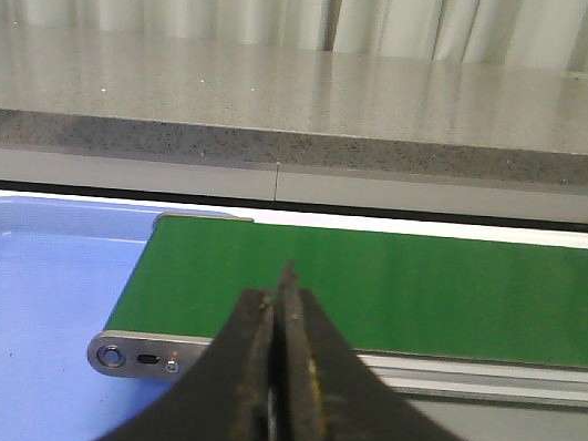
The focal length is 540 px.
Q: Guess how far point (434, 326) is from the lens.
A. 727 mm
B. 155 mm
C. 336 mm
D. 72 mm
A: C.
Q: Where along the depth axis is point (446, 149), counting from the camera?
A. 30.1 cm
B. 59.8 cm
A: B.
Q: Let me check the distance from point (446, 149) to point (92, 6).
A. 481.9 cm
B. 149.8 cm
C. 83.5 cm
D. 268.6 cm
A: C.
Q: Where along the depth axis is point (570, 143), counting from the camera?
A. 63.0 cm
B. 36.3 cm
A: A.
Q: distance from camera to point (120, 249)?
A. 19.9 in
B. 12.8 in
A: A.
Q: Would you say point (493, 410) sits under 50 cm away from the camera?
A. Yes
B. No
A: A.
